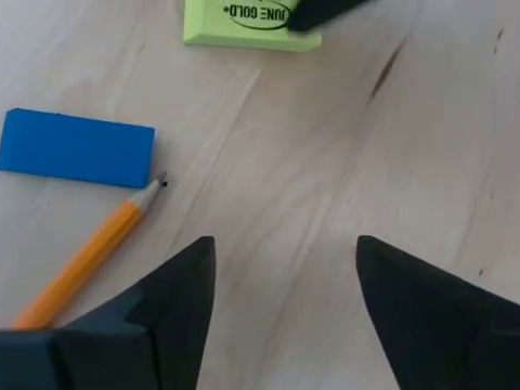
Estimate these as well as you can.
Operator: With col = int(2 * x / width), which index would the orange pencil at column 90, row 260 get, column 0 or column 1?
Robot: Column 0
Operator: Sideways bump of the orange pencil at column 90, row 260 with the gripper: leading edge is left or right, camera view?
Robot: Left
